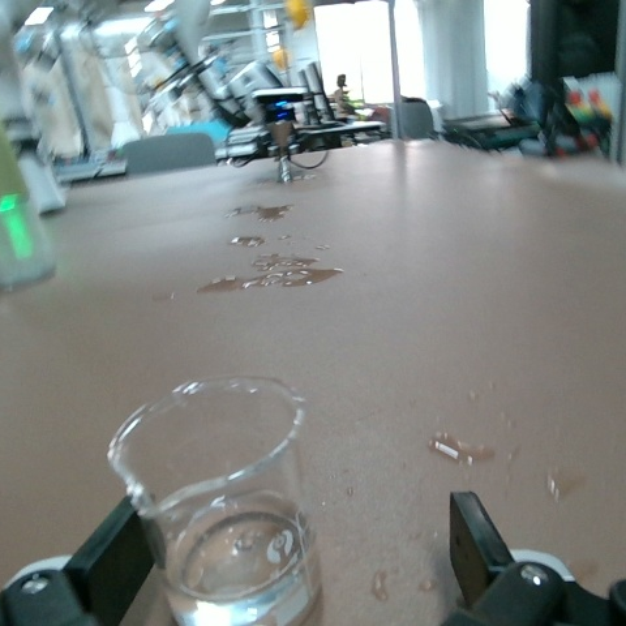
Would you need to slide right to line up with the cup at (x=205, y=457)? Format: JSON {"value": false}
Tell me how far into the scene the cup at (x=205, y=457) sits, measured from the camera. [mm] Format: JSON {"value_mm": 127}
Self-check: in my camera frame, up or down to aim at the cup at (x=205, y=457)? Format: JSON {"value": "up"}
